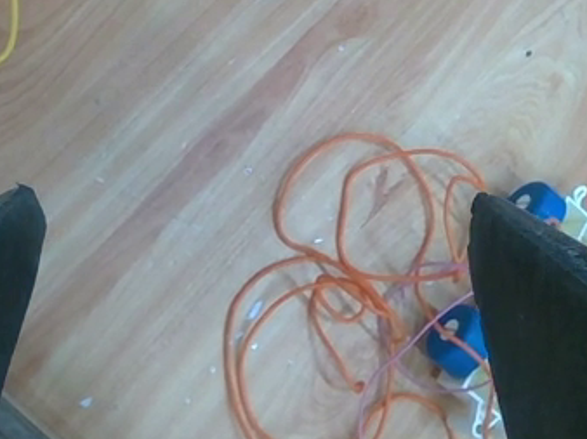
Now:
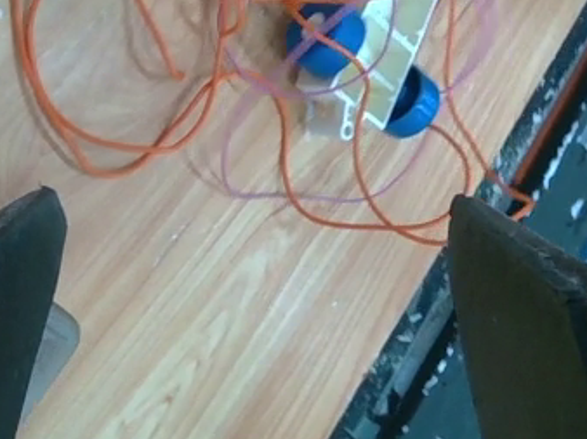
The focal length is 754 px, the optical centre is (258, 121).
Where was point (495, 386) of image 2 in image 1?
on the gripper
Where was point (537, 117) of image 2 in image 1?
out of view
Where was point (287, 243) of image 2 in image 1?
out of view
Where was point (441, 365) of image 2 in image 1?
out of view
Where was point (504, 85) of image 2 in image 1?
out of view
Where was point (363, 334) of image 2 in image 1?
out of view
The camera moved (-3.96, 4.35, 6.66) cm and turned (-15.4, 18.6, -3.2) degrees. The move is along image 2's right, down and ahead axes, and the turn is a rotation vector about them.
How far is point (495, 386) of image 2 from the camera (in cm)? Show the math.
Same point in image 1: it moves with the camera, so can't triangulate
Estimated depth: about 11.9 cm
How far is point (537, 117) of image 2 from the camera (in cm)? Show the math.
Same point in image 1: out of view, so can't triangulate
Estimated depth: about 38.3 cm
